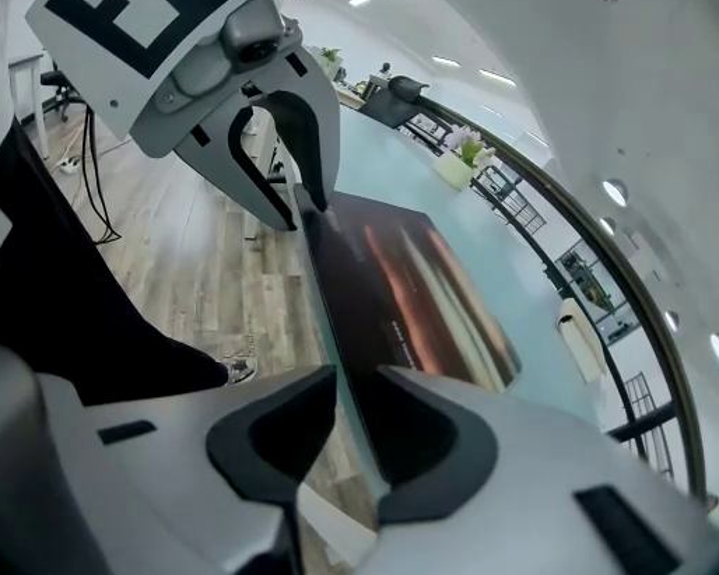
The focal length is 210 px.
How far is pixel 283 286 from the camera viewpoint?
964 mm

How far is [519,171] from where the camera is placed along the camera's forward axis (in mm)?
681

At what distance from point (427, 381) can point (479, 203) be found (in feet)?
2.40

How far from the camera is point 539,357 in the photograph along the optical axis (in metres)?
0.23

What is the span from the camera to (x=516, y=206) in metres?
4.09

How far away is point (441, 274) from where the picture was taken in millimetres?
211

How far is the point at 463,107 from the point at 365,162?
6274mm

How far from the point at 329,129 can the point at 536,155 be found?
5715mm

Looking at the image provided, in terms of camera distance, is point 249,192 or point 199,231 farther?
point 199,231

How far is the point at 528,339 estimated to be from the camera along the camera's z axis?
0.797 ft

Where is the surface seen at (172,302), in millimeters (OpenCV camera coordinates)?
(-730, 78, 668)

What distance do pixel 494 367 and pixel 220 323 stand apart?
0.87 m

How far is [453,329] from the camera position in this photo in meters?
0.17

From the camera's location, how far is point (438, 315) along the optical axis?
0.17m

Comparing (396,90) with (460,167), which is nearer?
(460,167)

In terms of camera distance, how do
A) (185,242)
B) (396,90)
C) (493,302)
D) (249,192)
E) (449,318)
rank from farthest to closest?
(396,90)
(185,242)
(493,302)
(449,318)
(249,192)

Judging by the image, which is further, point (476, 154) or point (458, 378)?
point (476, 154)

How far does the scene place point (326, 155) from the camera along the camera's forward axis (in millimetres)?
126

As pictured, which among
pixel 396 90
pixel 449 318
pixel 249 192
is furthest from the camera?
pixel 396 90

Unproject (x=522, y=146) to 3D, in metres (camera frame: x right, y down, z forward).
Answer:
(3.713, -3.076, 3.396)

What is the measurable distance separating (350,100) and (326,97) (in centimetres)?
170.1

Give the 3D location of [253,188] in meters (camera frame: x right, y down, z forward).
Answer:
(-0.066, -0.061, 0.114)

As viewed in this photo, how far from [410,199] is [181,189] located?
139.5 centimetres
